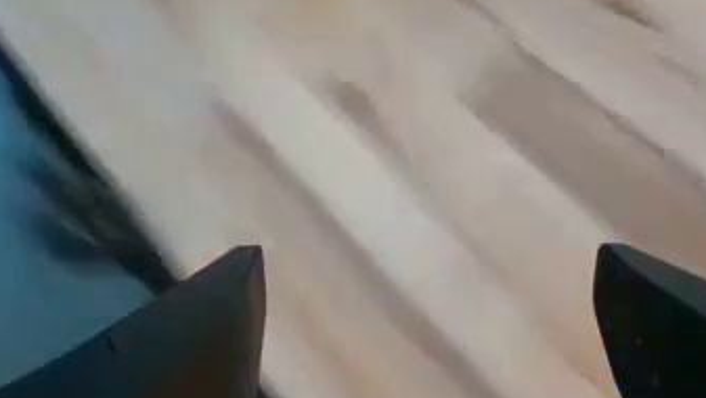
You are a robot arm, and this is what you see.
Of the spot at [382, 237] and the spot at [118, 378], the shallower in depth is the spot at [118, 378].
The segment joining the spot at [382, 237] and the spot at [118, 378] has a length of 28.4 cm.
As far as I can tell, the spot at [162, 21] is 41.6 cm from the camera.
